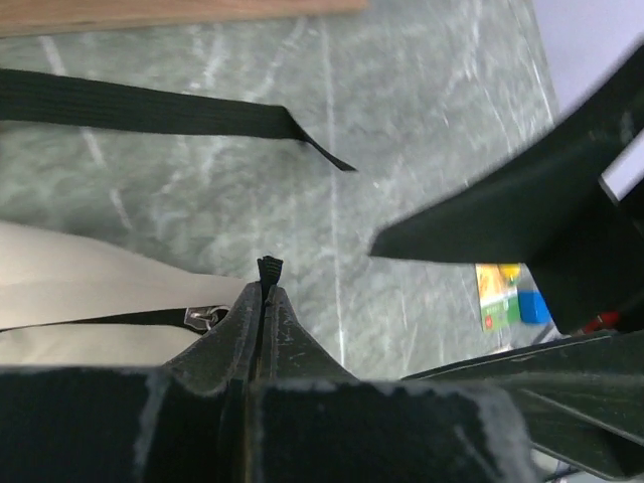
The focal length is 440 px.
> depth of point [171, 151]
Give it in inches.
approximately 10.7 in
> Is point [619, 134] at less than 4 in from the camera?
no
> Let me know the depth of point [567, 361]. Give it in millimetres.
approximately 122 mm
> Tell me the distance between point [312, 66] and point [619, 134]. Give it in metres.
approximately 0.248 m
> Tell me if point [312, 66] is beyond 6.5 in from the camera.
yes
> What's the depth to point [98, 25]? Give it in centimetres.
approximately 24.4 cm
